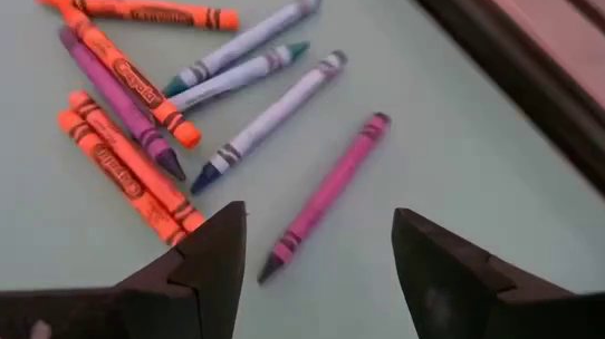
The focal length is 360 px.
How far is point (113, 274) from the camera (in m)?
0.142
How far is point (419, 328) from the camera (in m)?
0.088
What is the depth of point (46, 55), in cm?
16.4
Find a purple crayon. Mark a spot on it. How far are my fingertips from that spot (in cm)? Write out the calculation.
Where the fingertips would meet: pixel (322, 223), depth ≈ 10.9 cm
Purple crayon: pixel (374, 131), depth ≈ 16.4 cm
Forward = object depth − fingertip depth = 16.4 − 10.9 = 5.5 cm
Right of the fingertips ≈ 2.9 cm
Down from the fingertips ≈ -3.2 cm
Straight-line distance = √(forward² + right² + down²) = √(5.5² + 2.9² + (-3.2)²) = 7.0 cm
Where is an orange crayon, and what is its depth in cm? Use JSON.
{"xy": [183, 128], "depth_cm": 14.8}
